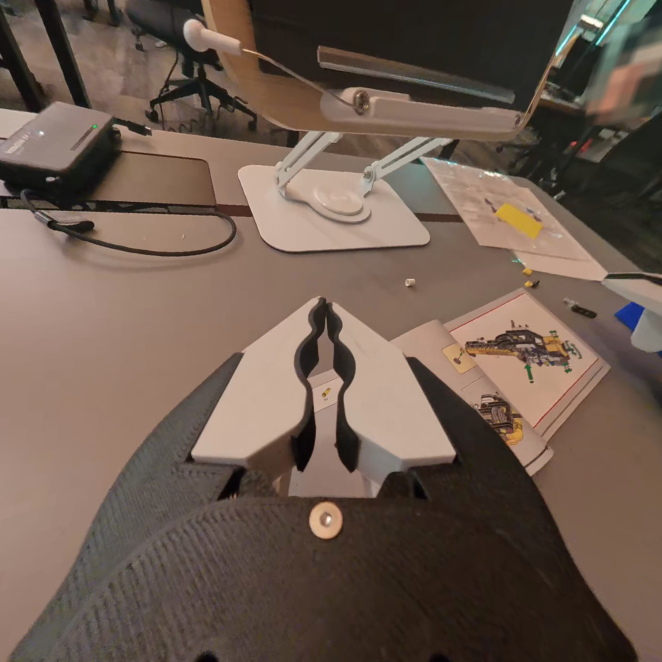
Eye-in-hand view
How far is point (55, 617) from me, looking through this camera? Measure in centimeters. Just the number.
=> 4.2
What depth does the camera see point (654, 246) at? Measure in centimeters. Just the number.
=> 262.9
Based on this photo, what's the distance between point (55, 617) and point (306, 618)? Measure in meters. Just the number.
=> 0.039
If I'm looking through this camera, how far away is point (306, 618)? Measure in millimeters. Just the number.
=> 40
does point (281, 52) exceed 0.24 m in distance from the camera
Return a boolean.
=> false
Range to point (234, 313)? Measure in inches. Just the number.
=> 9.0
